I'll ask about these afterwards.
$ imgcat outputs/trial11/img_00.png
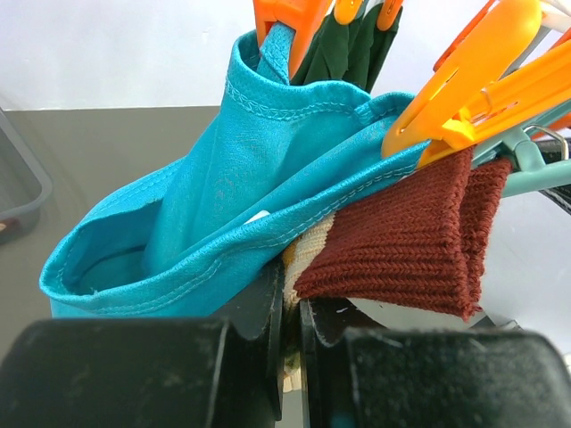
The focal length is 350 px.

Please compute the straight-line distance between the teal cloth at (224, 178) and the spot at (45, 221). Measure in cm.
About 51.6 centimetres
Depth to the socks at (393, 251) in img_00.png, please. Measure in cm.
About 9.4 centimetres
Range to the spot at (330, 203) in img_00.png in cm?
About 11.2 centimetres
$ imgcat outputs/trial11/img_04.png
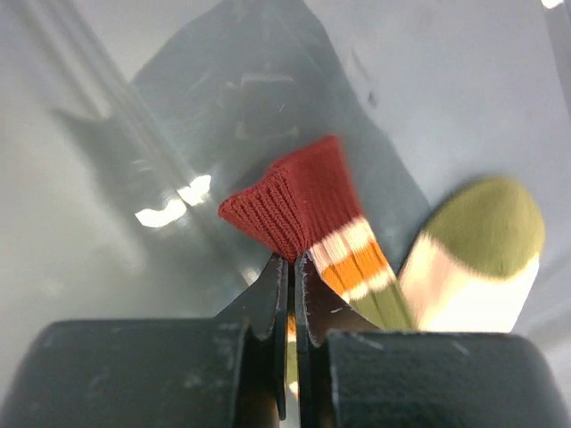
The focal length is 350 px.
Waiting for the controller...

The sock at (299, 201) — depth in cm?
About 13.5 centimetres
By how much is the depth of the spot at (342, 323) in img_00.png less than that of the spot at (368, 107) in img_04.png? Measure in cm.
7.6 centimetres
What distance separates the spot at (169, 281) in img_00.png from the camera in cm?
About 11.7 centimetres
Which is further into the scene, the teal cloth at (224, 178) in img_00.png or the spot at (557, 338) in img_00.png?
The spot at (557, 338) in img_00.png
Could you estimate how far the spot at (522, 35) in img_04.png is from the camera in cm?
About 15.0 centimetres
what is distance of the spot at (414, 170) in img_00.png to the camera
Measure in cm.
About 10.9 centimetres
